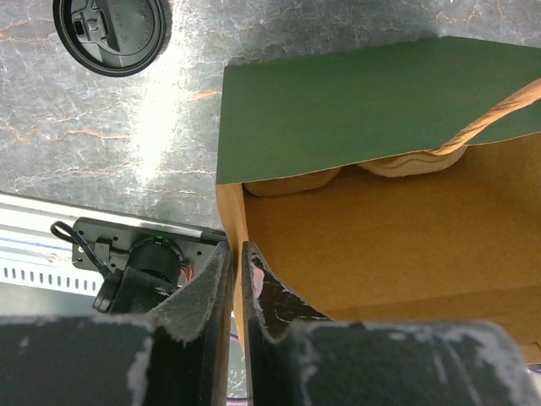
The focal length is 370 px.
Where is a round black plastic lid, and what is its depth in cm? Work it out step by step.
Position in the image: (112, 30)
Endpoints: (60, 38), (164, 38)
Apparent size = 164 - 60 = 104 px
True size ≈ 8.9 cm
Distance = focal length * true size / apparent size = 370 * 8.9 / 104 = 31.7 cm
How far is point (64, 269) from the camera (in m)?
0.458
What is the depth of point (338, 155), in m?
0.156
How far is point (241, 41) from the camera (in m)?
0.346
